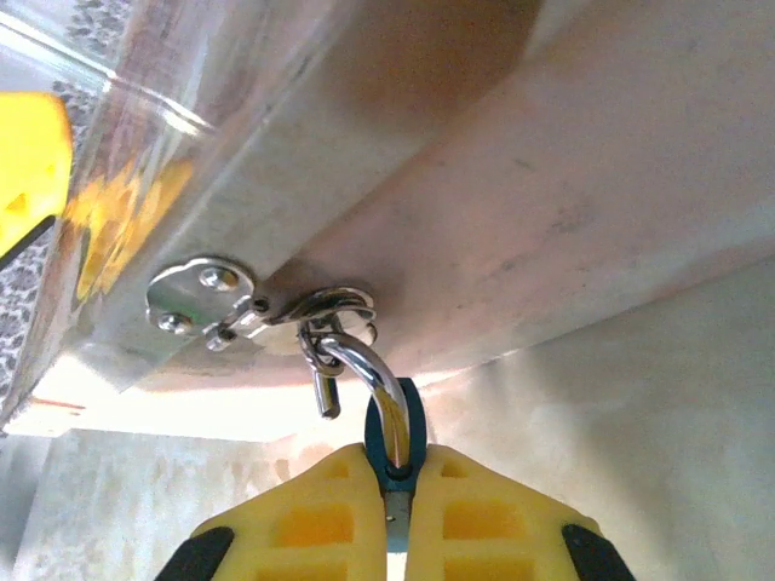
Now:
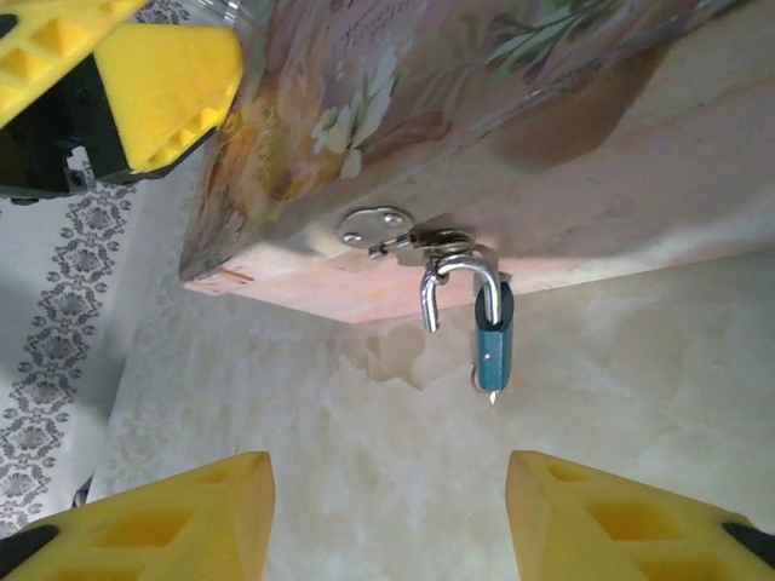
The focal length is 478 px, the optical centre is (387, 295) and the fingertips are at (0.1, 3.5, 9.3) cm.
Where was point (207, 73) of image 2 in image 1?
[23, 145]
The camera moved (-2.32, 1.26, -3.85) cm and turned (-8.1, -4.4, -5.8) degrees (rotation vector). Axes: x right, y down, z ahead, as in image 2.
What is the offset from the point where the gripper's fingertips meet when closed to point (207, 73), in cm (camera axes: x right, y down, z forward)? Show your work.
In image 1: (23, 145)
Lens distortion: small
Without the rotation = (23, 145) rotated by (8.1, 4.4, 5.8) degrees = (78, 42)
Disparity in x = 78 - 207 = -129 px
Pixels from centre = 78 - 387 = -309 px
Depth = (focal length * move right - pixels from centre * move ahead) / disparity = (478 * (-2.32) - (-309) * (-3.85)) / (-129) = (-1108.96 - 1189.65) / (-129) = -2298.61 / (-129) = 17.8 cm
Right of the camera ≈ -6.8 cm
Down from the camera ≈ -8.4 cm
From the fingertips = (right, down, depth) - fingertips = (-6.8, -8.4, 17.8) - (0.1, 3.5, 9.3) = (-6.9, -11.9, 8.5) cm
Between the fingers? no
